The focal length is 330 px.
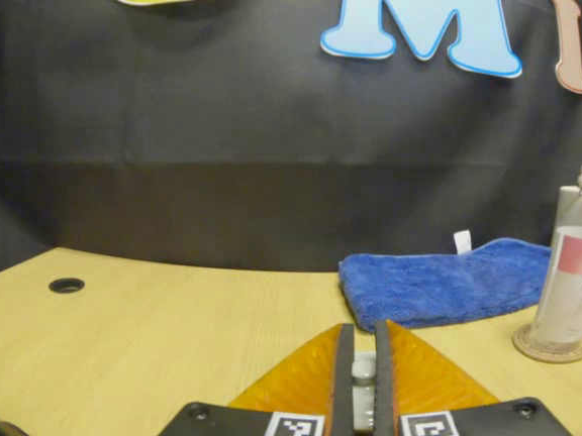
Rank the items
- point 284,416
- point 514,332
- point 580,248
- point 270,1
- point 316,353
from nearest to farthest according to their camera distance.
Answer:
point 284,416 → point 316,353 → point 580,248 → point 514,332 → point 270,1

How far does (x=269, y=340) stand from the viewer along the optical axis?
12.60 inches

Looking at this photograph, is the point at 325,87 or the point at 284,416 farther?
the point at 325,87

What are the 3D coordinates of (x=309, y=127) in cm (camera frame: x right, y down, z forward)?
(2.5, -15.6, 47.5)

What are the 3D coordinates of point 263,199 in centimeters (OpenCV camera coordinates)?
(-4.3, -3.2, 49.7)

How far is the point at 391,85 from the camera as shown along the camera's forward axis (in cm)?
46.0

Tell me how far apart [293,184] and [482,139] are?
0.340 m

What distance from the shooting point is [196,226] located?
1.663ft

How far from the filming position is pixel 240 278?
496 millimetres

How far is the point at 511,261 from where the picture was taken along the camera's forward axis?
16.57 inches

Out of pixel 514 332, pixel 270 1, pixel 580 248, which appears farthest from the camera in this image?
pixel 270 1

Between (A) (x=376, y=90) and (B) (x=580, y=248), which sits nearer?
(B) (x=580, y=248)

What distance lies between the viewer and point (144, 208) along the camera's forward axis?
19.54 inches

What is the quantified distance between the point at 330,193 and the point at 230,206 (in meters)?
0.158

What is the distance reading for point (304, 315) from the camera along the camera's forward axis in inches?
14.98

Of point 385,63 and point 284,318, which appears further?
point 385,63

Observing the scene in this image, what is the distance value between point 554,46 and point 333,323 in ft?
2.466

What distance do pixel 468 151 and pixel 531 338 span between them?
1.216 feet

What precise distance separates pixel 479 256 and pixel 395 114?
299 mm

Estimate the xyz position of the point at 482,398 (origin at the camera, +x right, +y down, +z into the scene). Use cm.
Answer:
(5.2, 6.4, 7.0)

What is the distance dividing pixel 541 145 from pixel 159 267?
0.750 metres

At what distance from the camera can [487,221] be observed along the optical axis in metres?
0.508

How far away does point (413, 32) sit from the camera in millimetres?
435
